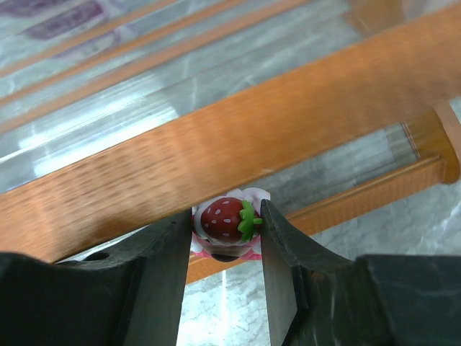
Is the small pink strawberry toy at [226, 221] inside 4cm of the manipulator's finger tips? Yes.
